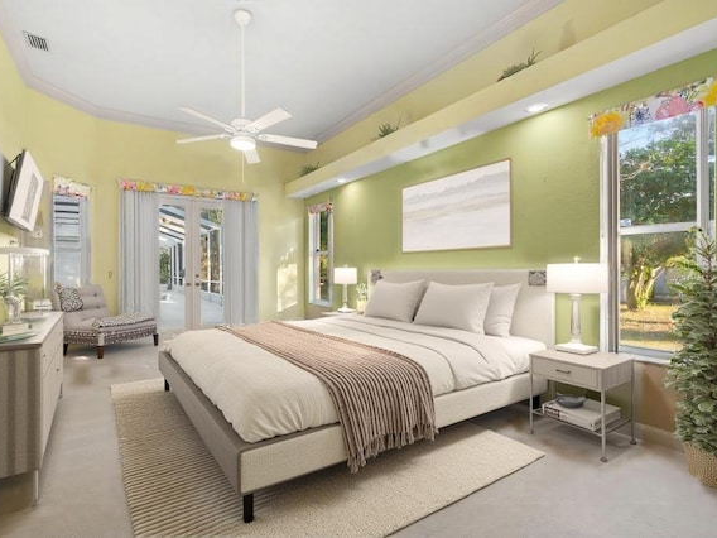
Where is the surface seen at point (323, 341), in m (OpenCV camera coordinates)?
(-0.27, 0.56, 3.12)

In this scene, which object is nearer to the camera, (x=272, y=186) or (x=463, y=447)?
(x=463, y=447)

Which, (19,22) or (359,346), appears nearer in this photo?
(359,346)

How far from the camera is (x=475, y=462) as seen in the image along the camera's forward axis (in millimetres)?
2463

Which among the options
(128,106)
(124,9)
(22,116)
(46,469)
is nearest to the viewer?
(46,469)

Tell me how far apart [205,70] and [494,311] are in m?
3.92

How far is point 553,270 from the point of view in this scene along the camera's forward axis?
3.03m

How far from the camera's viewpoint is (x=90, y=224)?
5.54m

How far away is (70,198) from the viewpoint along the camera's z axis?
535cm

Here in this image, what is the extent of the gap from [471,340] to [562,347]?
0.64 metres

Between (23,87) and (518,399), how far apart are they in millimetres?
5984

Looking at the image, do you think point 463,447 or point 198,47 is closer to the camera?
point 463,447

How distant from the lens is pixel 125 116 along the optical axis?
566 centimetres

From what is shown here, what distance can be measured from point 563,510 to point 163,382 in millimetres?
3559

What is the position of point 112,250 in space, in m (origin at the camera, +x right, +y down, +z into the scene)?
(-3.57, -0.26, 5.77)

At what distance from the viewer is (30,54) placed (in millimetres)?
4112

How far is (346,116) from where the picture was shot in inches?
231

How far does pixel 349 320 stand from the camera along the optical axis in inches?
174

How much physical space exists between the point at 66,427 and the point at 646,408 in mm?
4132

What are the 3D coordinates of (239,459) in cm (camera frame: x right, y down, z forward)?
(-55, 87, 183)

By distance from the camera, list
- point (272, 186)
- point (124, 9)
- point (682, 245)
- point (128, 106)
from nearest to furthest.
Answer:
point (682, 245) < point (124, 9) < point (128, 106) < point (272, 186)

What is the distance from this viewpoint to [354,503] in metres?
2.04

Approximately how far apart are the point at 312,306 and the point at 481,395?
177 inches
